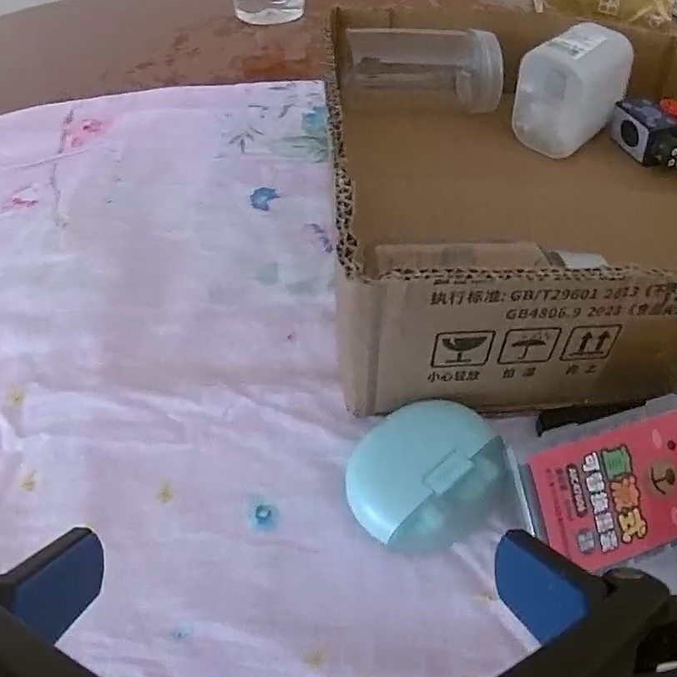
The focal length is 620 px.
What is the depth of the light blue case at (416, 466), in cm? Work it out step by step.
Actual size ≈ 5.0 cm
Endpoints: (375, 425), (477, 528)
Size in pixels = √((477 - 375)² + (528 - 425)²) = 145 px
Depth = focal length × actual size / size in pixels = 620 × 5.0 / 145 = 21.4 cm
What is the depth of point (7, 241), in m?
0.304
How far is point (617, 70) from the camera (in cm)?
29.0
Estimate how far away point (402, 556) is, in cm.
20.6
